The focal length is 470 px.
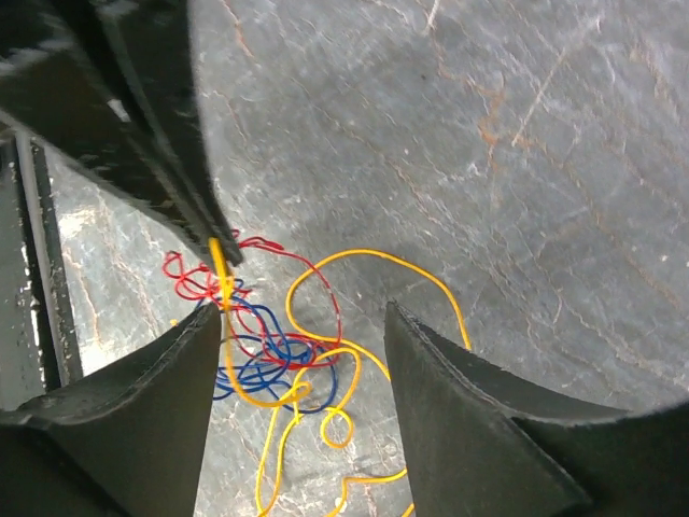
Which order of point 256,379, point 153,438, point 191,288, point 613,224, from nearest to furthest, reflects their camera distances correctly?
point 153,438 → point 613,224 → point 256,379 → point 191,288

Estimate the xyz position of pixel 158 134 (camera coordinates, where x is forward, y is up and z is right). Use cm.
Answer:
(12.9, 3.6, -5.3)

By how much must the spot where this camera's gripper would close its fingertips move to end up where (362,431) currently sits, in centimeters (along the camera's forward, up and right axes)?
(10.4, -7.6, 2.3)

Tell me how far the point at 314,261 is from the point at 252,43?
0.532 ft

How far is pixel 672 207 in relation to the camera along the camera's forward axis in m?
0.239

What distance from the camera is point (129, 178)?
0.130 metres

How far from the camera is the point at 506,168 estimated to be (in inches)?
10.26

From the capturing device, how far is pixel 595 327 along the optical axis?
9.31 inches

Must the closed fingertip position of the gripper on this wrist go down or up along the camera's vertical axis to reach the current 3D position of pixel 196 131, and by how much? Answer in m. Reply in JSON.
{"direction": "up", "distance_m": 0.056}

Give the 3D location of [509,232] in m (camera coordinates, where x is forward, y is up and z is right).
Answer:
(0.254, 0.014, 0.087)

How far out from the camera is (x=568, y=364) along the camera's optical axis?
23.6cm

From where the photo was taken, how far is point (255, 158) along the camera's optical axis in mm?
300

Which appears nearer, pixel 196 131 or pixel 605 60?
pixel 196 131

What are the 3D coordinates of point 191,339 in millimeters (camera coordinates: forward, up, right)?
(108, -19, -37)

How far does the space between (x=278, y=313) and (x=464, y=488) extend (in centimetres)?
20.7

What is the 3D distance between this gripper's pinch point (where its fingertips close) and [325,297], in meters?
0.123

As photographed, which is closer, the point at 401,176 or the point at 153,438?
the point at 153,438

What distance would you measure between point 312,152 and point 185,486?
222 millimetres

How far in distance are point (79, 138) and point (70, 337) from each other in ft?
0.831

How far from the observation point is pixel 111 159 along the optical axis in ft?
0.400

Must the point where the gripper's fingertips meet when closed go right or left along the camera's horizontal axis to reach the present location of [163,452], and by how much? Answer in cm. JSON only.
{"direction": "left", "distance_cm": 2.1}

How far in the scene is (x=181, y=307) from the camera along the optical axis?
0.293 metres

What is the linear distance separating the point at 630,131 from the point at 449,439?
22.9cm

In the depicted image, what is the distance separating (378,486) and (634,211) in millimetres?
191

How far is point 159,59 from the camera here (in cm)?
10.9

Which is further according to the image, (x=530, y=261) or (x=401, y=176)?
(x=401, y=176)

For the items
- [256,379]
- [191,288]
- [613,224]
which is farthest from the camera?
[191,288]
